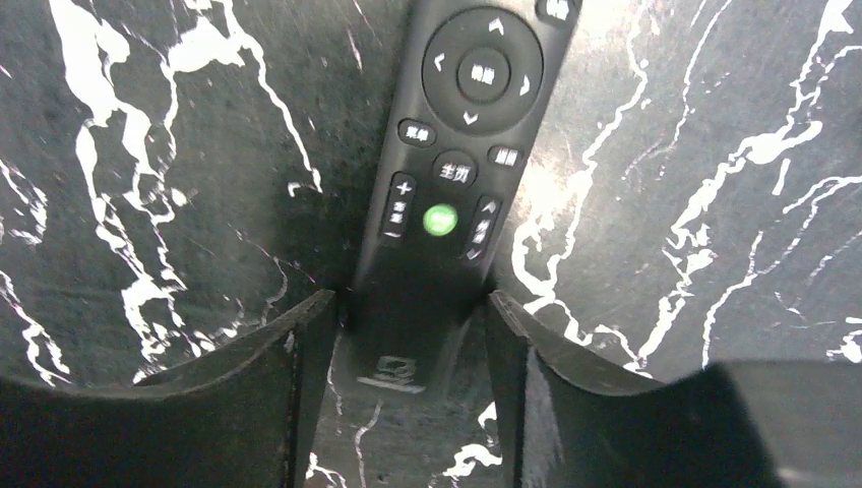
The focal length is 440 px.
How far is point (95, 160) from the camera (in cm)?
12.8
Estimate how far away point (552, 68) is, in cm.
10.6
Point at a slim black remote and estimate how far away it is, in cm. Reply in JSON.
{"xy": [486, 50], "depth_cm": 10.4}
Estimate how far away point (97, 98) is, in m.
0.120
